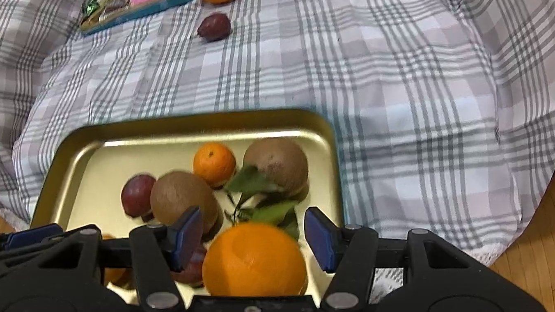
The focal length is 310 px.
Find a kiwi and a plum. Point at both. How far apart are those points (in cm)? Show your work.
Kiwi: at (280, 159), depth ≈ 23.9 cm
Plum: at (136, 192), depth ≈ 26.1 cm
Offset across the image ≈ 13.1 cm
Depth offset = 26.1 - 23.9 = 2.2 cm
Distance = √(offset across the image² + depth offset²) = √(13.1² + 2.2²) = 13.3 cm
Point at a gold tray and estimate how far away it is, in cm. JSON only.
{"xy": [95, 159], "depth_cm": 33.4}
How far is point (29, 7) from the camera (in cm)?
45.4
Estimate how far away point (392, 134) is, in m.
0.266
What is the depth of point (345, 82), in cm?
29.7
